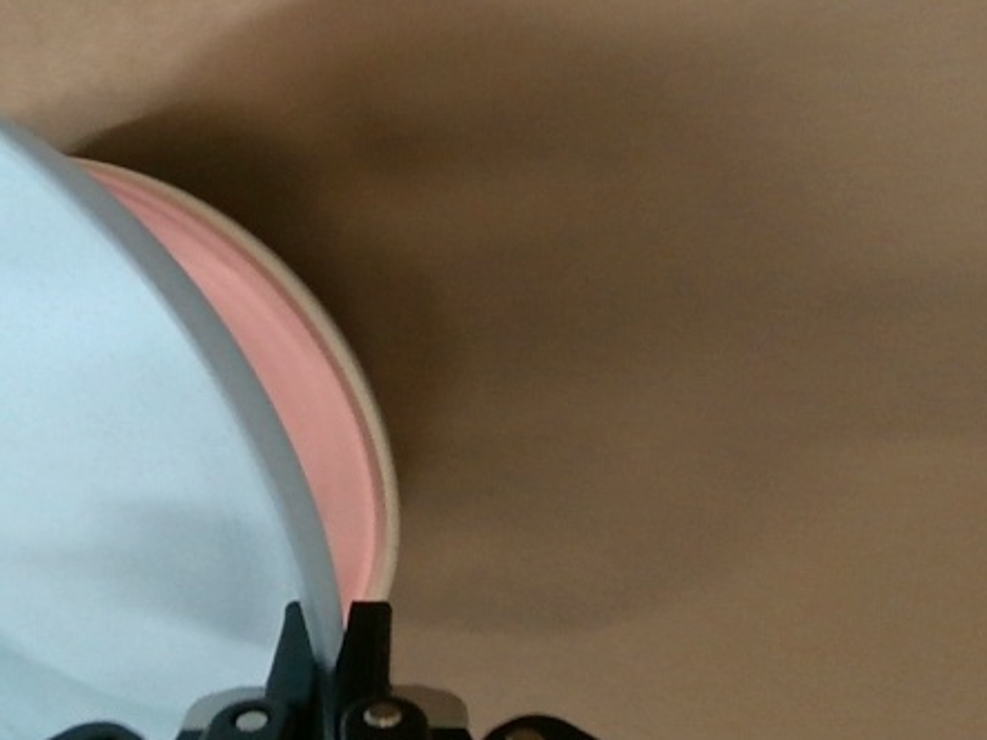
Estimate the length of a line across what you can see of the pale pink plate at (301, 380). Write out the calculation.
Actual size ≈ 11.7 cm
Edges: (175, 189), (395, 561)
Size in the image = √((395 - 175)² + (561 - 189)²) = 432 px
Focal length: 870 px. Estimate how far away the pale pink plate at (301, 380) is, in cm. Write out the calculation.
Depth = focal length · actual size / size in the image = 870 · 11.7 / 432 = 23.6 cm
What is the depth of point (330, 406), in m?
0.223
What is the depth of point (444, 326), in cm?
25.0
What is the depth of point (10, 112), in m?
0.276
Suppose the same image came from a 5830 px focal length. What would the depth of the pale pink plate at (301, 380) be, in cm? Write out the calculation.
Depth = focal length · actual size / size in the image = 5830 · 11.7 / 432 = 157.9 cm
